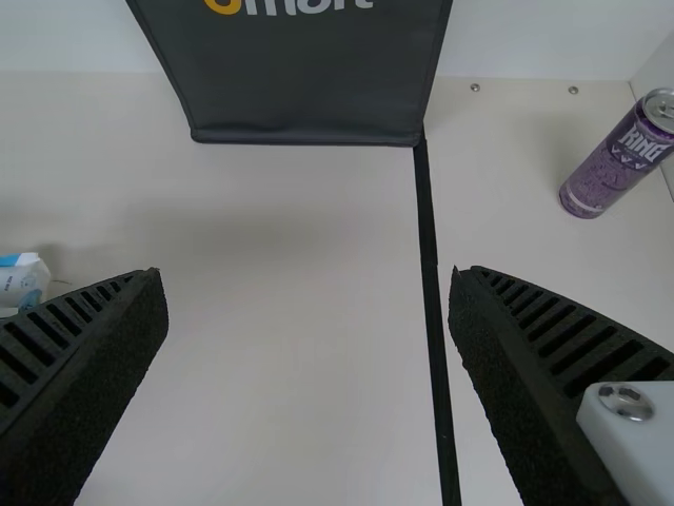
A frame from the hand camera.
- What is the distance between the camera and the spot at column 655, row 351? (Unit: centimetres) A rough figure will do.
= 7
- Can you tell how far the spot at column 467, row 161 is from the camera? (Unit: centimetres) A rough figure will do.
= 53
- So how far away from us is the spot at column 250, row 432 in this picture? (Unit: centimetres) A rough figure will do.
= 40
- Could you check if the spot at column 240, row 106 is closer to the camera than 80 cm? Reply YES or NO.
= YES
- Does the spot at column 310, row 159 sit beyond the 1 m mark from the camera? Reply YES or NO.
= NO
